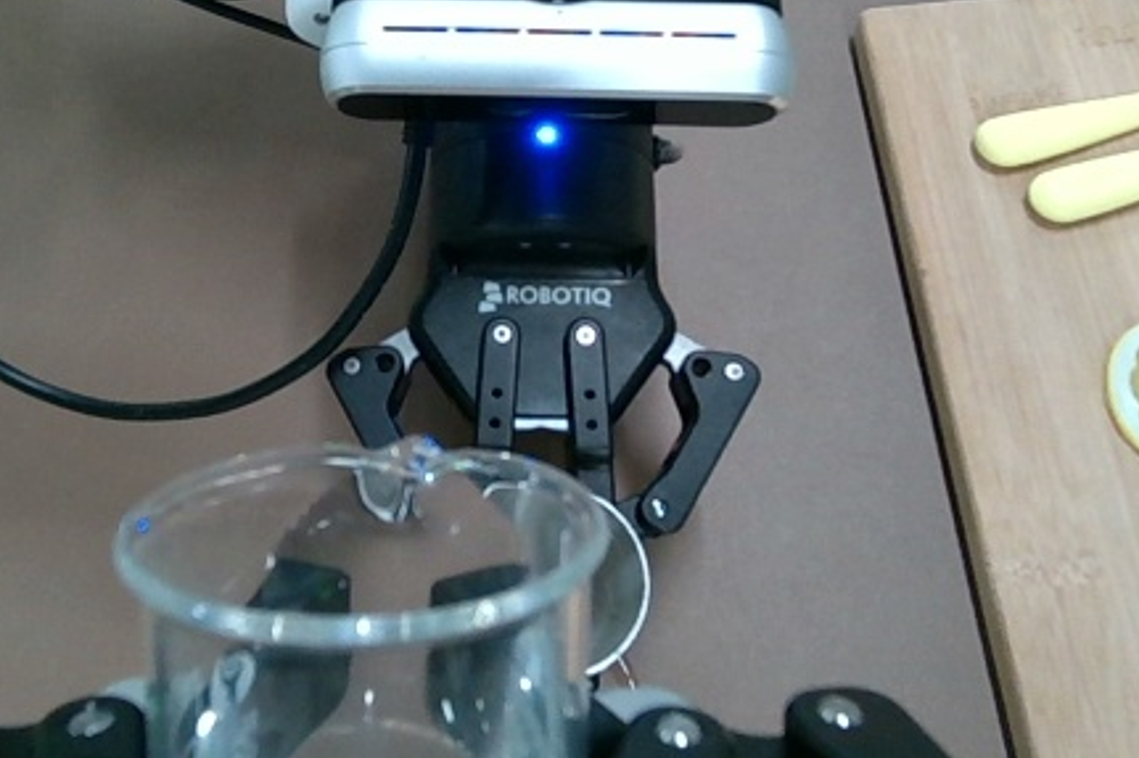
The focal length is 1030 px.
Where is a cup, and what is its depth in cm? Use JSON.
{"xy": [429, 574], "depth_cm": 15.6}
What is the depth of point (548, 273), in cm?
30.7
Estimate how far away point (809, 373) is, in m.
0.391
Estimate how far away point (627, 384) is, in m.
0.296
